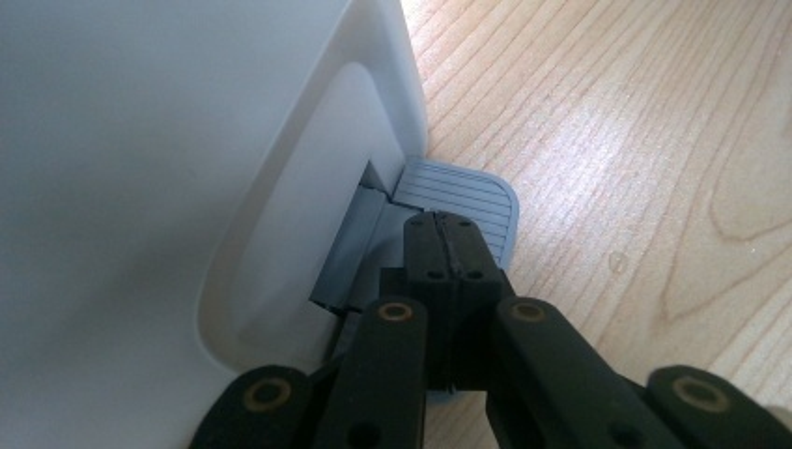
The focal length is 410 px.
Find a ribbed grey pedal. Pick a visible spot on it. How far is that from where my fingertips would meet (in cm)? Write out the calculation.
Where the fingertips would meet: at (430, 251), depth ≈ 11.4 cm
Ribbed grey pedal: at (438, 186), depth ≈ 11.1 cm
Ahead = object depth − fingertip depth = 11.1 − 11.4 = -0.3 cm
Right of the fingertips ≈ 0.2 cm
Down from the fingertips ≈ -1.8 cm
Total distance = √(ahead² + right² + down²) = √((-0.3)² + 0.2² + (-1.8)²) = 1.8 cm
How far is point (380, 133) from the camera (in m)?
0.107
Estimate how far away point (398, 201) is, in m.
0.110
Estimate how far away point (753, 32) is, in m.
0.131
